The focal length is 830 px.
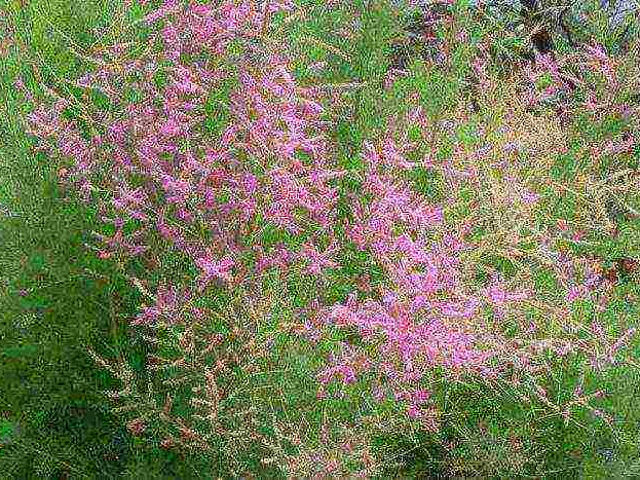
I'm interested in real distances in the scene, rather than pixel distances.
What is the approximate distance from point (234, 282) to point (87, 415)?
0.90 metres

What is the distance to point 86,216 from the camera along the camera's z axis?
8.37 ft

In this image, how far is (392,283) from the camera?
2.52 meters

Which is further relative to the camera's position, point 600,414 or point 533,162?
point 533,162

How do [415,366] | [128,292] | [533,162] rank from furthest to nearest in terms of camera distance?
[533,162], [128,292], [415,366]

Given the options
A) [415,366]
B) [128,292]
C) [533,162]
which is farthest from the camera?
[533,162]

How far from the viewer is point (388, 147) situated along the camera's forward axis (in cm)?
270

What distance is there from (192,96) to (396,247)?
716 millimetres

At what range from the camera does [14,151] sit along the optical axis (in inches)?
99.0

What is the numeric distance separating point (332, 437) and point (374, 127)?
1.40m

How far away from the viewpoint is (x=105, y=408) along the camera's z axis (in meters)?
2.64

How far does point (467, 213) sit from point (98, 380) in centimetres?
139

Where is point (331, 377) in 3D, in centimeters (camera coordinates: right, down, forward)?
(3, 36, 215)

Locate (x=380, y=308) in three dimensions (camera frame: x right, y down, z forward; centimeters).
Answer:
(15, 18, 213)

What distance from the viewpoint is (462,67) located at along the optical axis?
3.38 meters

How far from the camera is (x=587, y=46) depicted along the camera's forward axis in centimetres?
338

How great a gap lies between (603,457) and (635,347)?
1.21ft

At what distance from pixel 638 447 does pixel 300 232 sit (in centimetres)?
127

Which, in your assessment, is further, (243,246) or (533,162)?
(533,162)

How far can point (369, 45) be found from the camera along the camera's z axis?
10.7 ft

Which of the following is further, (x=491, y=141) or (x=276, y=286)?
(x=491, y=141)

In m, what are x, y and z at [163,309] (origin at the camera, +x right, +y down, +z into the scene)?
(-0.39, 0.17, 2.07)

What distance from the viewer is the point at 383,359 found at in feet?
7.11
